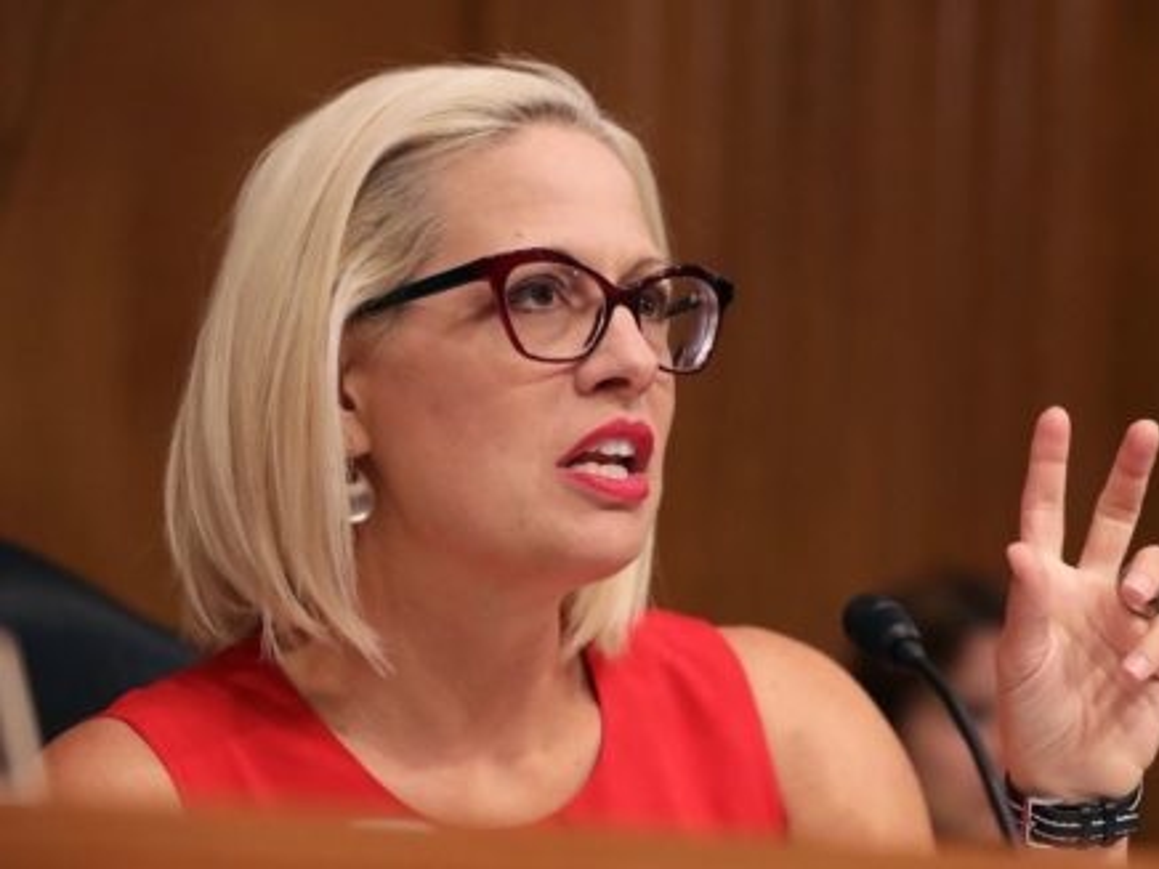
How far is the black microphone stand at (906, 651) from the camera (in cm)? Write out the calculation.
Edges: (843, 610), (1020, 840)
Physical span ≈ 23.5 cm
Span in the image = √((1020 − 843)² + (840 − 610)²) = 290 px
Focal length ≈ 5430 px
Distance from the camera = focal length × physical span / span in the image = 5430 × 23.5 / 290 = 440.0 cm
